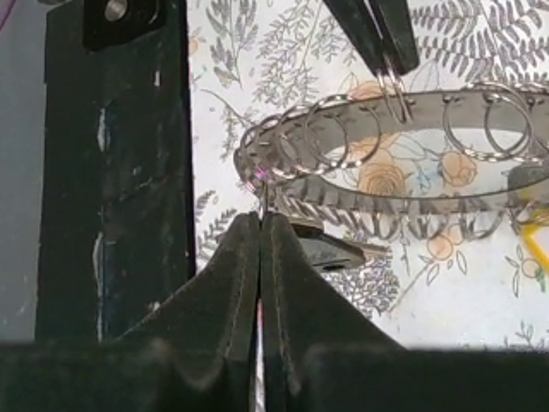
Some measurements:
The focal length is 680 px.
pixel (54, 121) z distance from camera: 0.480 m
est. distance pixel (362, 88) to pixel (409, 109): 0.180 m
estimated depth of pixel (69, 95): 0.479 m
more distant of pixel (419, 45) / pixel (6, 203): pixel (6, 203)
